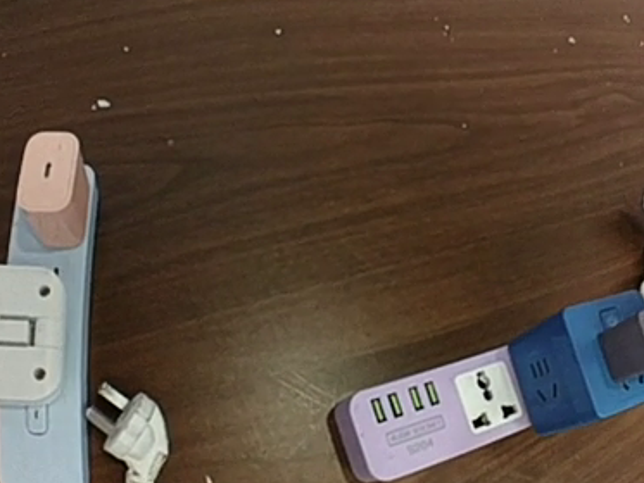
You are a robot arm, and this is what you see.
Question: How far away from the viewer does the spot at (539, 244) sit?
Answer: 0.389 m

Question: Tell me whether the spot at (449, 119) is closer to the camera than the spot at (603, 364).
Answer: no

Question: Estimate how far from the lens the spot at (64, 423) is.
Answer: 0.255 m

Question: Judging by depth only, is the spot at (577, 394) nearer to the viewer than the spot at (347, 383)?
Answer: yes

Question: The spot at (375, 16) — depth?
Answer: 0.440 m

